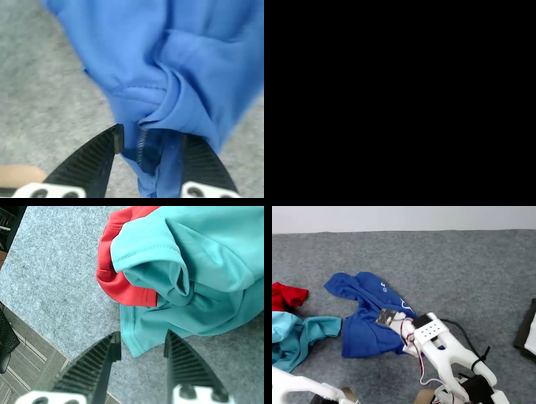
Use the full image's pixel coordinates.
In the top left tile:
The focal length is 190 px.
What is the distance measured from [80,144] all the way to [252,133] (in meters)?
0.142

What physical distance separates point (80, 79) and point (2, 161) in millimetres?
108

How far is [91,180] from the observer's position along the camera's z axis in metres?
0.083

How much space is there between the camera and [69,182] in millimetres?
80

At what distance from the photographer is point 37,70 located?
0.130 metres

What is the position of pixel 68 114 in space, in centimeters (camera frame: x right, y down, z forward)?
(-5.3, 1.2, 14.5)

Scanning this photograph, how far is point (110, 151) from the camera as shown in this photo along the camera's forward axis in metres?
0.108

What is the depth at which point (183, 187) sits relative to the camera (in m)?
0.075

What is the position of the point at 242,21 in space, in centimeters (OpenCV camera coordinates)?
(6.5, -4.7, 11.4)

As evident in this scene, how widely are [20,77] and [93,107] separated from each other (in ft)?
0.179

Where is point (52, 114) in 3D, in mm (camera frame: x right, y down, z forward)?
(-65, 11, 144)

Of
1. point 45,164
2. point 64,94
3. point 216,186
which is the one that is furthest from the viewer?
point 45,164

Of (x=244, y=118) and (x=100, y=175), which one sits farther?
(x=244, y=118)

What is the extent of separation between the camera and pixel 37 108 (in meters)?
0.142

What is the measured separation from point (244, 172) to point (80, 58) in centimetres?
17.1

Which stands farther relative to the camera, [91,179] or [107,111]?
[107,111]

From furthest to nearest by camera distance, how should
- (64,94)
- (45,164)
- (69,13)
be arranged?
(45,164) → (64,94) → (69,13)

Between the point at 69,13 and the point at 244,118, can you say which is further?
the point at 244,118

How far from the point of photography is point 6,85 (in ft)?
0.441

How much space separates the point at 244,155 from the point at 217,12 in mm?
122

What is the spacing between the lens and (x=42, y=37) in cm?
12.1

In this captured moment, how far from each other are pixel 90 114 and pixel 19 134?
0.062m

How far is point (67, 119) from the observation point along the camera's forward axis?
147 millimetres
